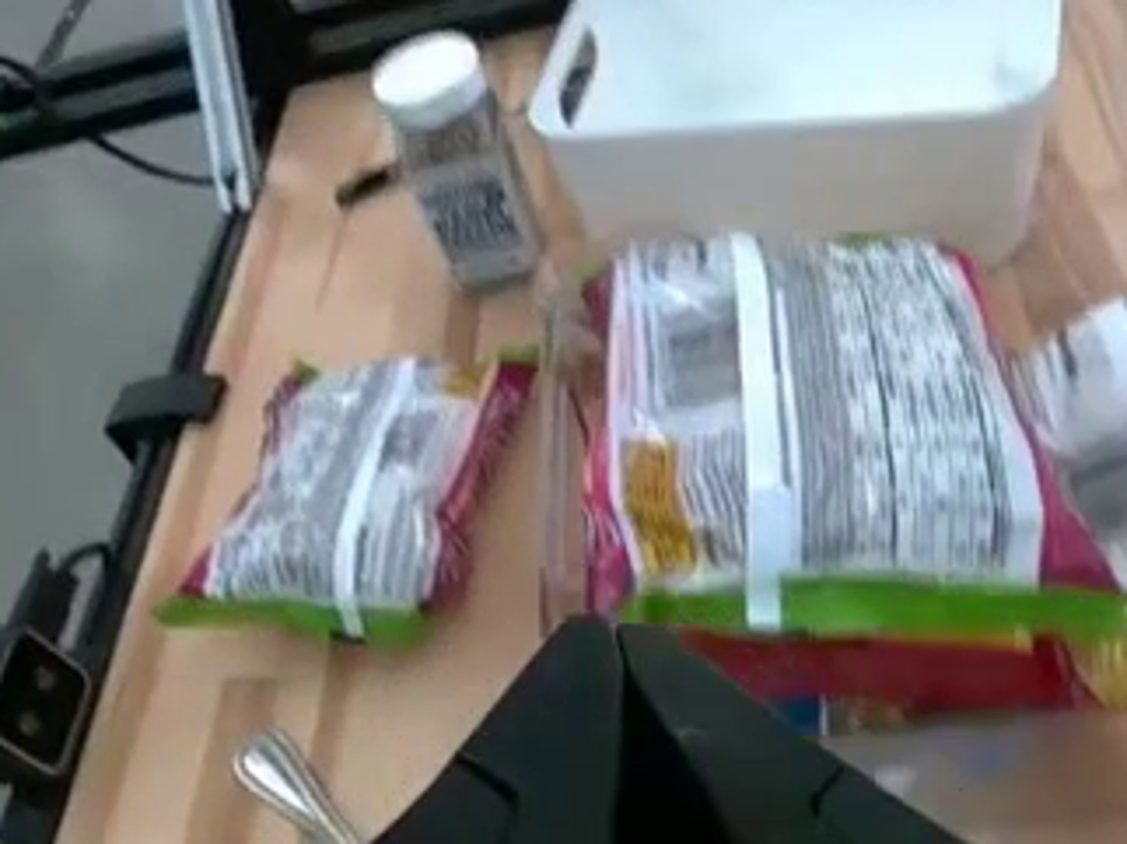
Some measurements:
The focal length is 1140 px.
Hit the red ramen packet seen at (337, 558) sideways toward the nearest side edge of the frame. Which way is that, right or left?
left
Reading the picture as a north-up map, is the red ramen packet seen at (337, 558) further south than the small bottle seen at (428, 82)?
yes
